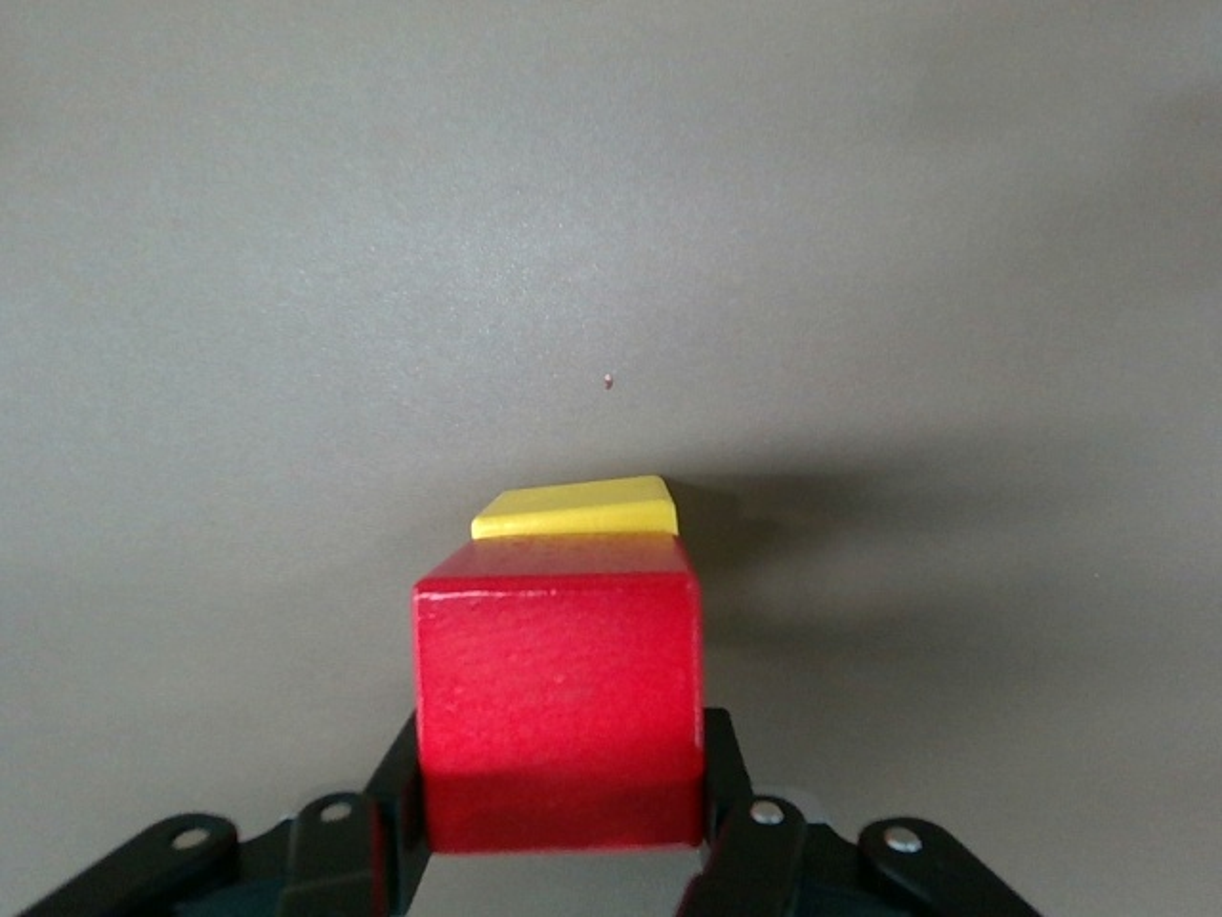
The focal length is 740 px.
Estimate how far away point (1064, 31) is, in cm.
20.6
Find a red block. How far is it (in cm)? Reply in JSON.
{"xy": [558, 640], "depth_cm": 12.7}
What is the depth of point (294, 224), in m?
0.211
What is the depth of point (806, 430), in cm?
21.9
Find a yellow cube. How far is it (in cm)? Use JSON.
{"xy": [621, 505], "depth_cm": 18.2}
